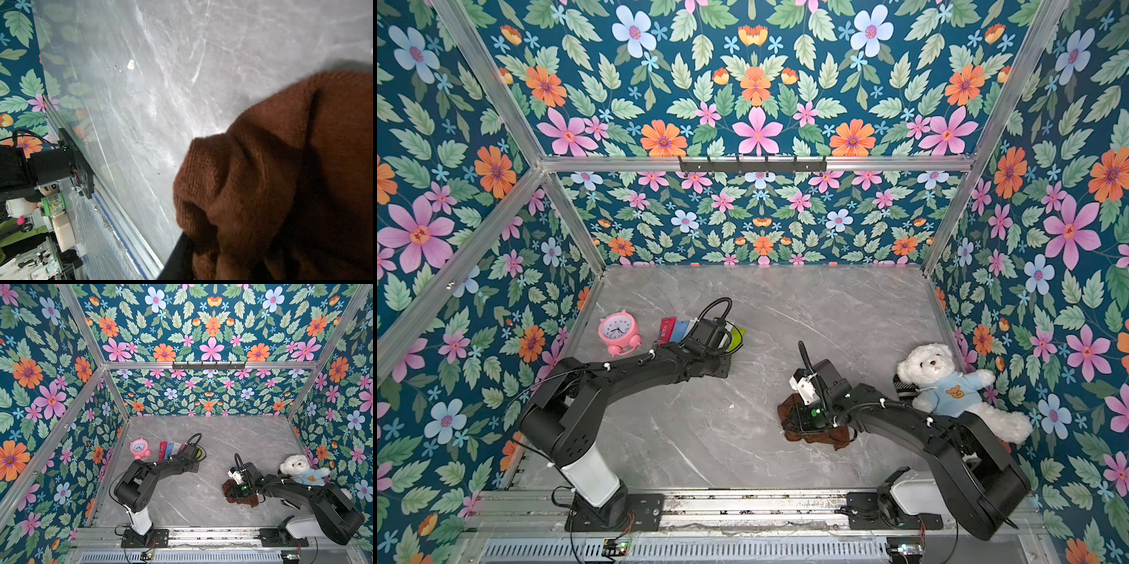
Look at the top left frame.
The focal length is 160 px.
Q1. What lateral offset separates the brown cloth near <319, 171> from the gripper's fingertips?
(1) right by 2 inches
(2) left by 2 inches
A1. 1

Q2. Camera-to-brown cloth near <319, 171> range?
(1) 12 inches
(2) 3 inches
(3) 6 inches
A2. 2

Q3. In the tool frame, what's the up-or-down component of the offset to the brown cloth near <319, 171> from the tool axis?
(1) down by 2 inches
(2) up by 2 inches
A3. 2

